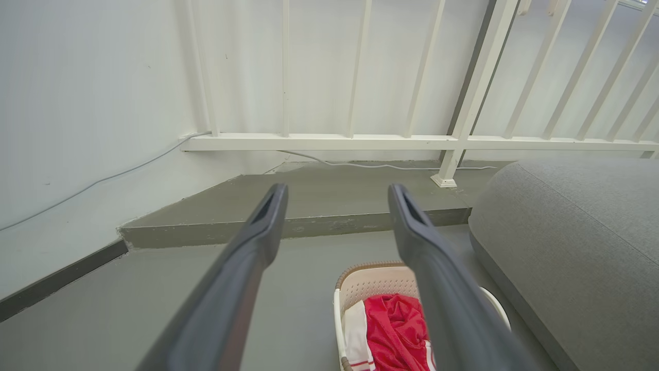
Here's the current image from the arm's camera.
1. So how far is the point at <293, 208> from the point at <137, 263> in cm?
42.4
2. Depth estimate for the point at <494, 33>, please. Answer in cm.
68.7
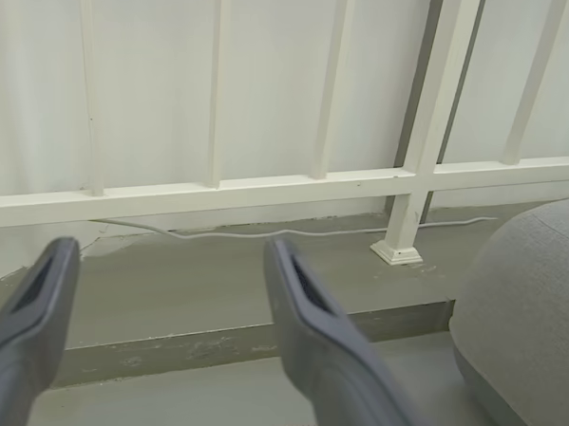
3. So how far is the point at <516, 48> from the point at <379, 62> in cm?
26.1
4. Depth estimate for the point at <222, 279>, please. Answer in cm.
86.6
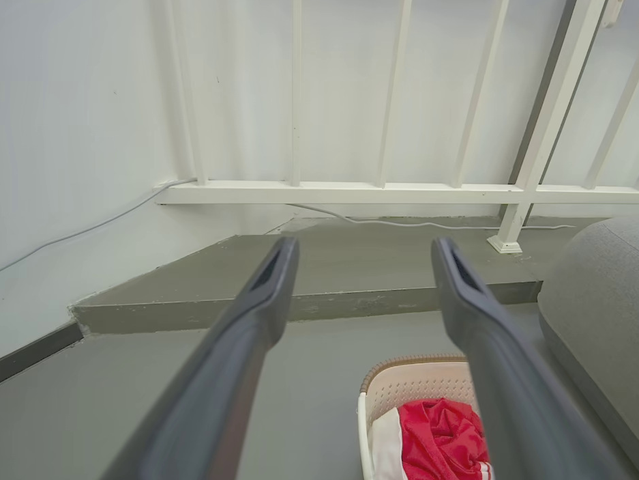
5. So how far is the point at <150, 141> from the point at <196, 291> in cm?
30.7
6. Depth estimate for the point at <277, 44>, please. Answer in cm.
77.7
